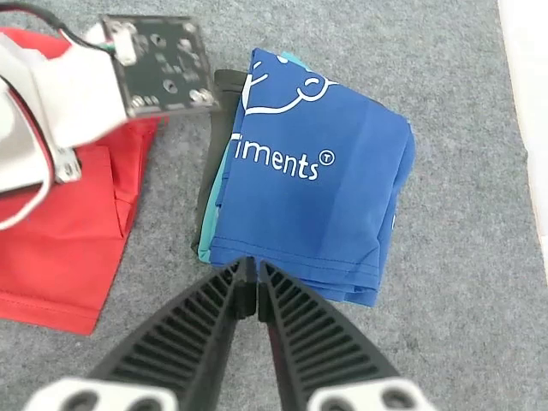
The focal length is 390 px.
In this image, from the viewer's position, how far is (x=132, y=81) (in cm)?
15.0

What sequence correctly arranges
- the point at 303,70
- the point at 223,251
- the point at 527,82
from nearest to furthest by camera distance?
the point at 223,251
the point at 303,70
the point at 527,82

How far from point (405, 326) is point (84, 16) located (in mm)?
385

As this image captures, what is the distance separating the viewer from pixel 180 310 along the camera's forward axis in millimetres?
104

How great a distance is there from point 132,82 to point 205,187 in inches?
6.65

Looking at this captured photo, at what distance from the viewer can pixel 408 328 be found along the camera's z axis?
0.367 m

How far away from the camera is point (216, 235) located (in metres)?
0.269

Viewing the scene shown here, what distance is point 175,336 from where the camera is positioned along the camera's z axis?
9.3cm

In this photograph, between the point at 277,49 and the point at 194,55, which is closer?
the point at 194,55

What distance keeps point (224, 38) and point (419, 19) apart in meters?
0.239

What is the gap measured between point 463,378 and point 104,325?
1.088 ft

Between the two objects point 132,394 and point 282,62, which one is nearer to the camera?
point 132,394

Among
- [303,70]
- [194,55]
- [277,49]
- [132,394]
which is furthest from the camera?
[277,49]

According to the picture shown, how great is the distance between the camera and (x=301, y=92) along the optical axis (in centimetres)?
29.2

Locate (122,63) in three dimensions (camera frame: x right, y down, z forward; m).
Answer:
(-0.061, -0.054, 0.148)

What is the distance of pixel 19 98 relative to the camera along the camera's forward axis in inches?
6.03

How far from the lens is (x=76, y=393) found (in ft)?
0.227

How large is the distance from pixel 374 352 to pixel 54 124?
0.155 meters

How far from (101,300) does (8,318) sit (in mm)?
56

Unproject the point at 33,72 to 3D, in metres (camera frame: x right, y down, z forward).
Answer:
(-0.104, -0.056, 0.161)

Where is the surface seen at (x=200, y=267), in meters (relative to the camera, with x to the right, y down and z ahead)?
(-0.065, 0.049, 0.307)

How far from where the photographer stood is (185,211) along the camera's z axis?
31.0 centimetres

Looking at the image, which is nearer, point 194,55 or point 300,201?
point 194,55
